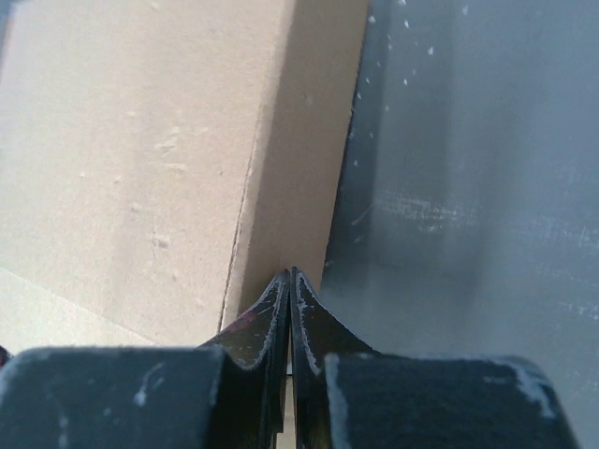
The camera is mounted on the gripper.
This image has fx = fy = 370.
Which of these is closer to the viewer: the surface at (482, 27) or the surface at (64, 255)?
The surface at (482, 27).
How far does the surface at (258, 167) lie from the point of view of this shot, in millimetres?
About 129 millimetres.
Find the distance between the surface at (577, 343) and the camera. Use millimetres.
About 146 millimetres.
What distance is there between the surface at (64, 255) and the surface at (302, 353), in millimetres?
About 160 millimetres.
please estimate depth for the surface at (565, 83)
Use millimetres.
About 143 millimetres.
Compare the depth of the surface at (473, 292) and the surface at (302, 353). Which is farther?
The surface at (473, 292).
